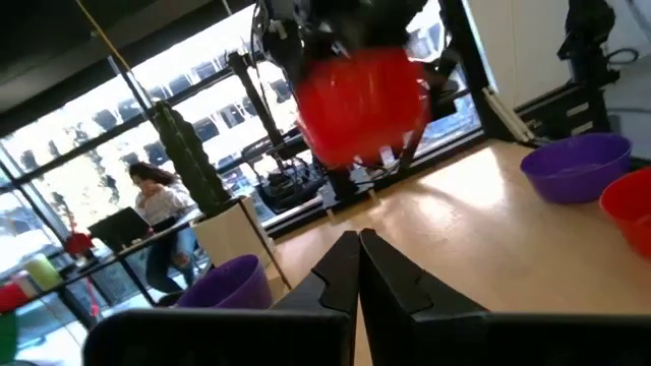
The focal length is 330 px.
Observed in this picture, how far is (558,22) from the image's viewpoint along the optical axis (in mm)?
2419

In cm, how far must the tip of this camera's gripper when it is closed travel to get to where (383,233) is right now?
48.5

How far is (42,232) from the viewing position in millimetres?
3314

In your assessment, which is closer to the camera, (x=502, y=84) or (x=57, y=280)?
(x=57, y=280)

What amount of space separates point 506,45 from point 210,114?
2.64 m

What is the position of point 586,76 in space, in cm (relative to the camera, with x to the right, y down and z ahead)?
(57.2, -24.3, 72.2)

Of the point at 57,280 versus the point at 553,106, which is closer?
the point at 553,106

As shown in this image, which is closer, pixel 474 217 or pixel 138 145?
pixel 474 217

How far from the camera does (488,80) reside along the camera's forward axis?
708 millimetres

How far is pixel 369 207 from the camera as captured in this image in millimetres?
718

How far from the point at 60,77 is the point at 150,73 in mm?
708

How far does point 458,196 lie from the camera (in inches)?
22.77

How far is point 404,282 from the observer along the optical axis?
0.07m

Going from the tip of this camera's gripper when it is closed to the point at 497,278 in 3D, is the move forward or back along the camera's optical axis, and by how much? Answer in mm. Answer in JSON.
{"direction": "forward", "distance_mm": 251}

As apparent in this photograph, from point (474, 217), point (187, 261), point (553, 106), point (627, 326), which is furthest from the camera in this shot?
point (187, 261)

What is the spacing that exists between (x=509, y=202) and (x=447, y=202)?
0.11 metres

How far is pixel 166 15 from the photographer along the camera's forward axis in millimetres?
2848

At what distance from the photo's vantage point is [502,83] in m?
2.52

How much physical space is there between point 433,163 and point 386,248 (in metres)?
0.73

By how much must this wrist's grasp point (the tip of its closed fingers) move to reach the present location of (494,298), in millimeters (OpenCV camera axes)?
(161, 97, 228)

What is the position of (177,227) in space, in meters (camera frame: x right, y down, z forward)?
(-0.924, 0.252, 2.005)

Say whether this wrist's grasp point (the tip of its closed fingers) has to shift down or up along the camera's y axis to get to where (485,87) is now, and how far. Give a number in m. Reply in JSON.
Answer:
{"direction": "up", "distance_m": 0.232}

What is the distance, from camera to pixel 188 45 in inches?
120.05

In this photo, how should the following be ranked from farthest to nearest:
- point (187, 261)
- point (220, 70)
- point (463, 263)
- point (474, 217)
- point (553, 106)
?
point (220, 70), point (187, 261), point (553, 106), point (474, 217), point (463, 263)

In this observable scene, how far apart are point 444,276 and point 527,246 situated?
0.10 metres

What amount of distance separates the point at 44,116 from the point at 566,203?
4132mm

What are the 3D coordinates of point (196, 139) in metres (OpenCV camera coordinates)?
(-0.261, -0.092, 0.651)
